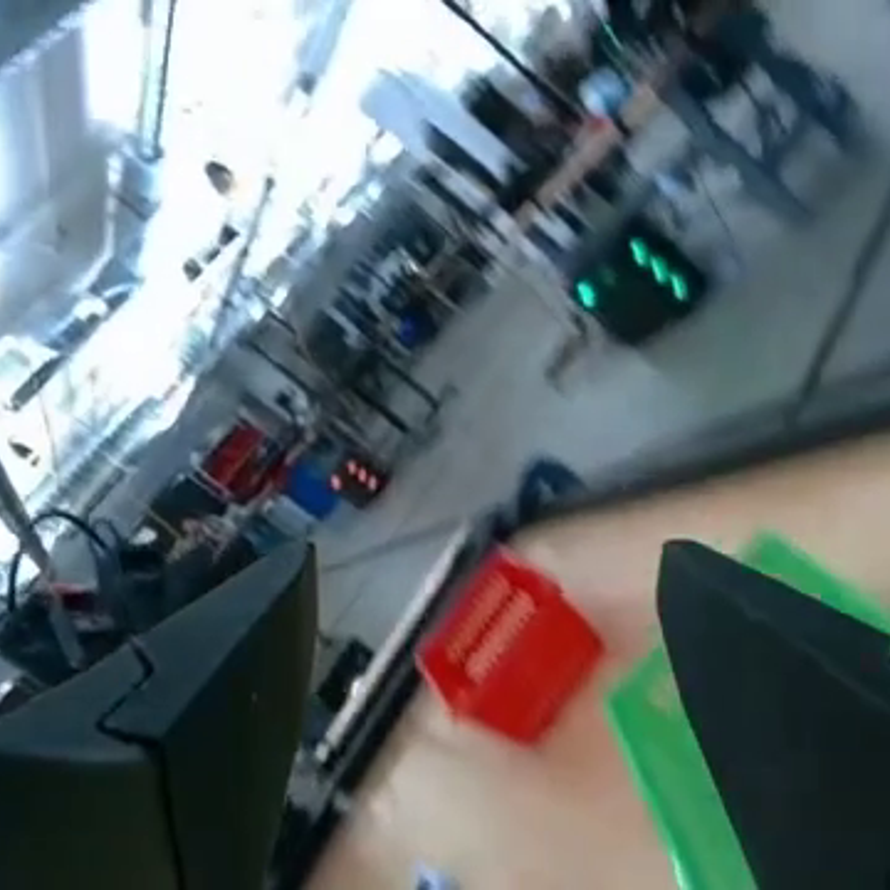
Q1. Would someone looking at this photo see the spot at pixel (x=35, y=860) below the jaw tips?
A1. yes

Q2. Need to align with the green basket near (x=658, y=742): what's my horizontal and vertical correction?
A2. 3.6in right, 7.5in down

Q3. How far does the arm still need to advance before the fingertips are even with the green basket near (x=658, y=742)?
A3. 7.3in

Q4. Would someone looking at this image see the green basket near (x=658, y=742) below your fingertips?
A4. yes

